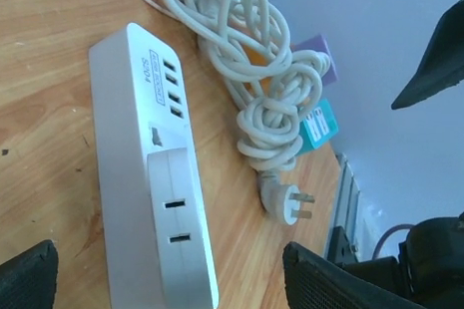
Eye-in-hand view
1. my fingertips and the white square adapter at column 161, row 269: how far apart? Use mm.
8
